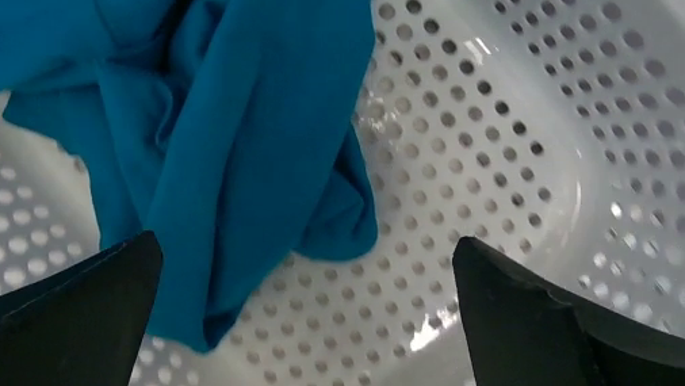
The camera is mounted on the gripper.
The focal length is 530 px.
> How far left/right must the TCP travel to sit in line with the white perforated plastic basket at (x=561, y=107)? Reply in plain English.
Maybe 10.3 cm right.
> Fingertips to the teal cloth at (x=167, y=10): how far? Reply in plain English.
Close to 9.8 cm.
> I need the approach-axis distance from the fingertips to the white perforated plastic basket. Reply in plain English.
8.5 cm.
